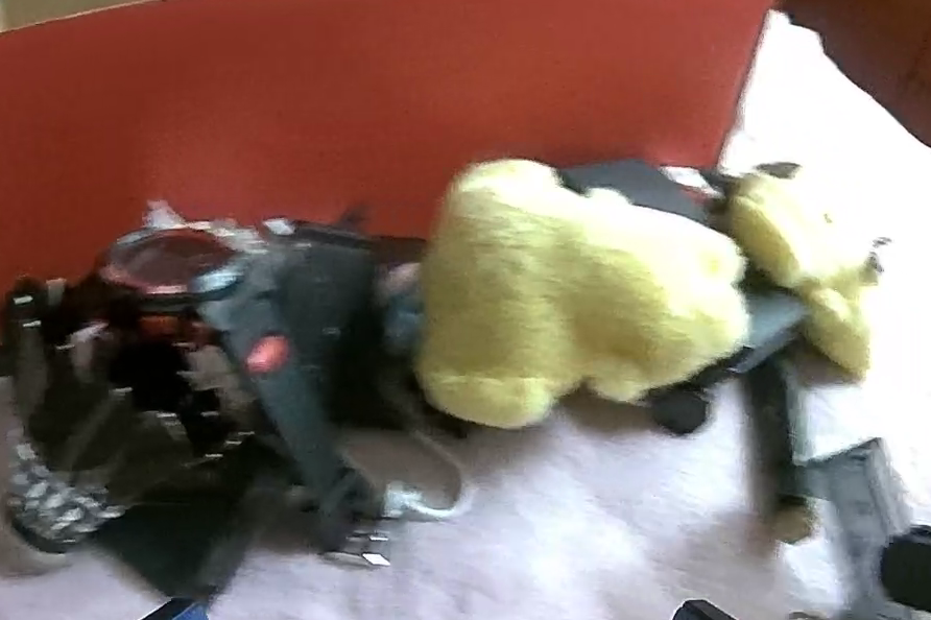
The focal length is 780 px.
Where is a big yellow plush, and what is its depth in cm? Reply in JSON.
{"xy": [561, 304], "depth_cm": 21.5}
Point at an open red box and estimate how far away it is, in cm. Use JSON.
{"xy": [321, 95], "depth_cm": 23.9}
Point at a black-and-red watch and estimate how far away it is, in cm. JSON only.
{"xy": [175, 272], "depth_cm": 18.6}
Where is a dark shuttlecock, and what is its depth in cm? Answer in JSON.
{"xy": [61, 460], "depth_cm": 18.3}
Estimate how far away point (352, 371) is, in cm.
23.9
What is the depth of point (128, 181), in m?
0.23
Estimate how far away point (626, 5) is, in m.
0.25
